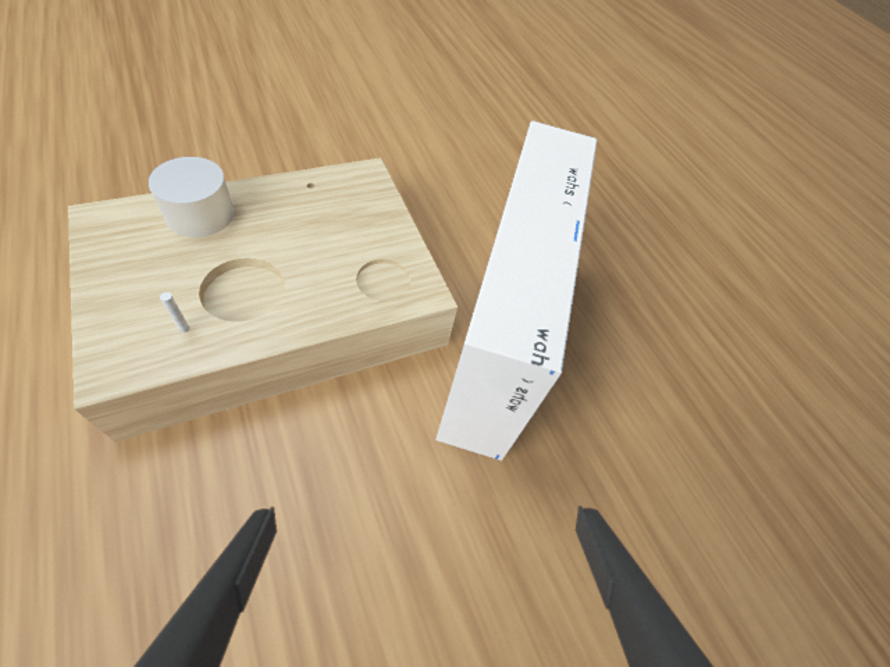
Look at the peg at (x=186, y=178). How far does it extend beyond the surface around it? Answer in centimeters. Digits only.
2.7
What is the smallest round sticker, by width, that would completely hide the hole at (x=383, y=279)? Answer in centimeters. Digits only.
3.2
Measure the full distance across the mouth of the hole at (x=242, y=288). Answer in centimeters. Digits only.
4.5
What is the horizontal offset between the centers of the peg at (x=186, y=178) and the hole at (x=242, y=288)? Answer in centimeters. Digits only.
6.6
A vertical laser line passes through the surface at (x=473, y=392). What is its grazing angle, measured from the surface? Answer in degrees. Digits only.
0
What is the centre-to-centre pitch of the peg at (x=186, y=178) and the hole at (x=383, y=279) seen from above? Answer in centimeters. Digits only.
12.2
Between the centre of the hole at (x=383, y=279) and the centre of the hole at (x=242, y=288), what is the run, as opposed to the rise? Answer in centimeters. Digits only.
7.9
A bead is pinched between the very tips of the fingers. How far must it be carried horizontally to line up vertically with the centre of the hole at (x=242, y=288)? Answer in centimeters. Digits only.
17.2
